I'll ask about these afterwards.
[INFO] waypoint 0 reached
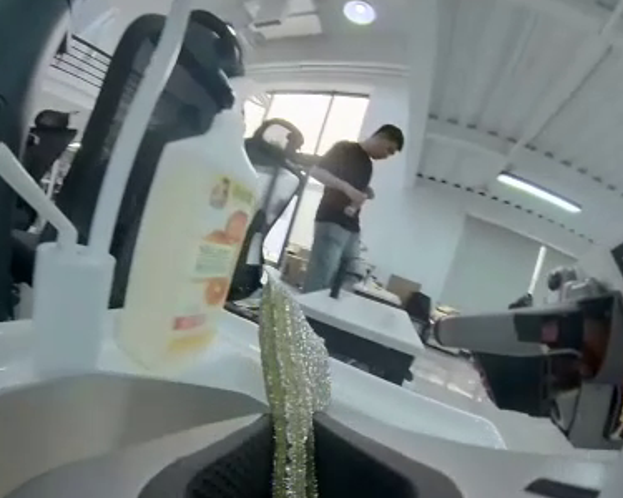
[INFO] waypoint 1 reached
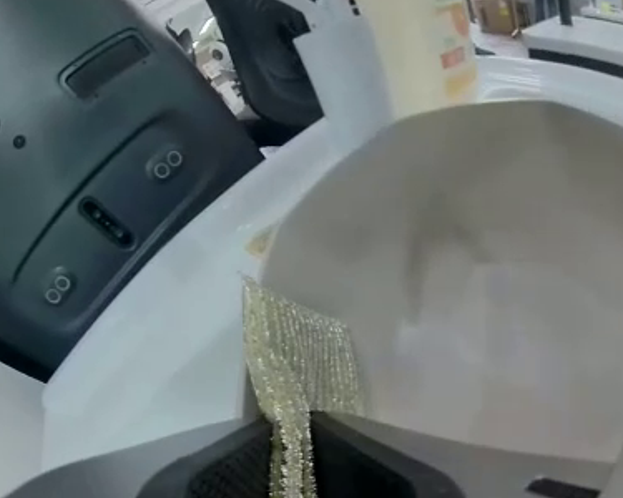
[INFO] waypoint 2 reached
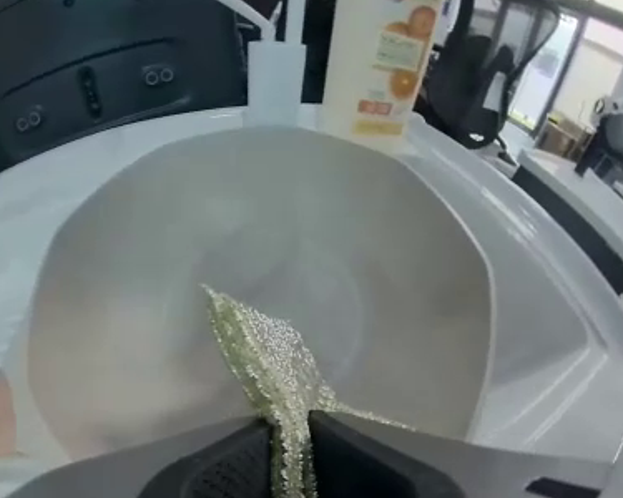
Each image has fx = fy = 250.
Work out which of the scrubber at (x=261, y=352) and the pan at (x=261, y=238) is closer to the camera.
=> The scrubber, by the look of it.
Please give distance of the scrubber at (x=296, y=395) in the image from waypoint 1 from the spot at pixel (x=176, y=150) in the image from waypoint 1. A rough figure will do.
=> Estimated: 0.4 m.
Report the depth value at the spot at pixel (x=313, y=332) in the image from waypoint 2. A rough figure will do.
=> Close to 0.2 m.
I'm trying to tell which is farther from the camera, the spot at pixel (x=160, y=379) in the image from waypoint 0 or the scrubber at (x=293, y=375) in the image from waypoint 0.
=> The spot at pixel (x=160, y=379) in the image from waypoint 0, by depth.
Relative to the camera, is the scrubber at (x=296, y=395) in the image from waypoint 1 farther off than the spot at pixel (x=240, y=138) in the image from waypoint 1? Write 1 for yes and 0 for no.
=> 0
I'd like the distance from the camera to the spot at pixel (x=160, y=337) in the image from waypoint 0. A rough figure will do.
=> The depth is 0.2 m.
